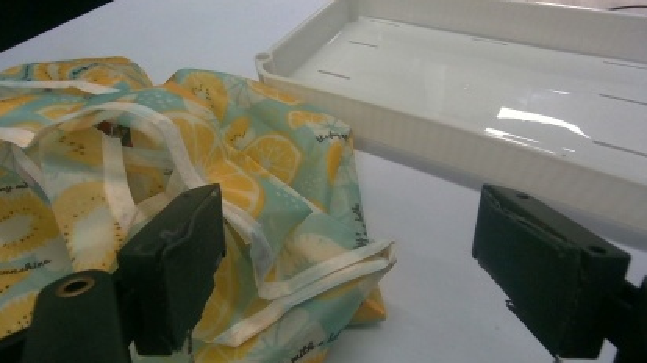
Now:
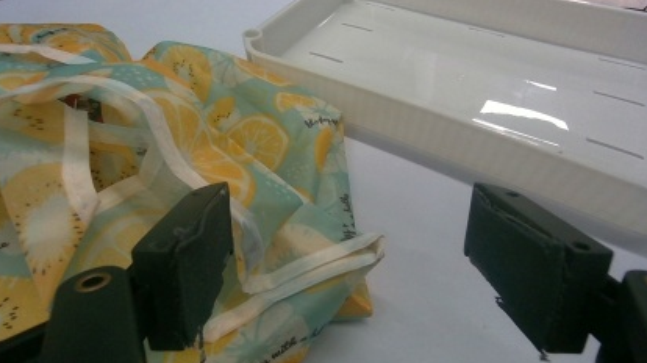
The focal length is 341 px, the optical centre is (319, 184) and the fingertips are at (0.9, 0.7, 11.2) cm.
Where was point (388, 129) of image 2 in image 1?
[396, 140]
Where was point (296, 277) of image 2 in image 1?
[311, 283]
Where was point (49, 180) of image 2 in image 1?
[93, 195]
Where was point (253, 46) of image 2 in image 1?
[265, 68]
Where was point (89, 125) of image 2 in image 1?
[123, 150]
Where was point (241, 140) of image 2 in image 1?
[257, 156]
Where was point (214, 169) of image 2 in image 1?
[227, 182]
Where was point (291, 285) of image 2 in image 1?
[307, 291]
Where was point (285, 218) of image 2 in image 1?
[294, 226]
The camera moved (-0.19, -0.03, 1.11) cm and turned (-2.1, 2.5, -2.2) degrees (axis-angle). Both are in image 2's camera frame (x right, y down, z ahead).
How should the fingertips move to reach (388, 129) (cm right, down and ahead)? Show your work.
Same point in image 1: (396, 140)
Lens distortion: small
Without the rotation = (396, 140) rotated by (2.1, -2.5, 2.2) degrees = (383, 130)
Disparity in x = 383 - 388 = -5 px, too small to triangulate
Depth ~ 23.8 cm
Right of the camera = (x - centre x) * depth / focal length = (388 - 319) * 23.8 / 341 = 4.8 cm
Down from the camera = (y - centre y) * depth / focal length = (129 - 184) * 23.8 / 341 = -3.8 cm
Offset = (right, down, depth) - fingertips = (4.8, -3.8, 23.8) - (0.9, 0.7, 11.2) = (3.9, -4.5, 12.6) cm
Is that point where the fingertips would close? no
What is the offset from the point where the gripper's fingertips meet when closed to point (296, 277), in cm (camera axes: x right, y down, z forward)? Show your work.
Same point in image 1: (311, 283)
Lens distortion: small
Without the rotation = (311, 283) rotated by (2.1, -2.5, 2.2) degrees = (293, 269)
Disparity in y = 269 - 277 = -8 px, too small to triangulate
Depth ~ 14.6 cm
Right of the camera = (x - centre x) * depth / focal length = (296 - 319) * 14.6 / 341 = -1.0 cm
Down from the camera = (y - centre y) * depth / focal length = (277 - 184) * 14.6 / 341 = 4.0 cm
Offset = (right, down, depth) - fingertips = (-1.0, 4.0, 14.6) - (0.9, 0.7, 11.2) = (-1.9, 3.3, 3.4) cm
Is that point where the fingertips would close? no
